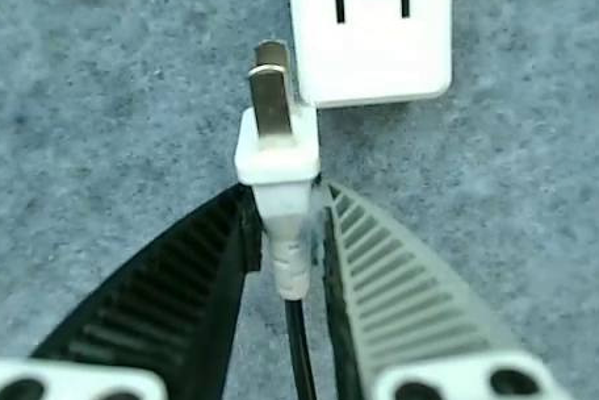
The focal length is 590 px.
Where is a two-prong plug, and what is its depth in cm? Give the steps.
Location: (276, 158)
Opposite edges: (237, 171), (318, 171)
Apparent size = 318 - 237 = 81 px
Real size: about 1.6 cm
Depth = focal length * real size / apparent size = 590 * 1.6 / 81 = 11.7 cm
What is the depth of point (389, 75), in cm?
11.3
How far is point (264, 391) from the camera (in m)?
0.170
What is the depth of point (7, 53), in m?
0.134
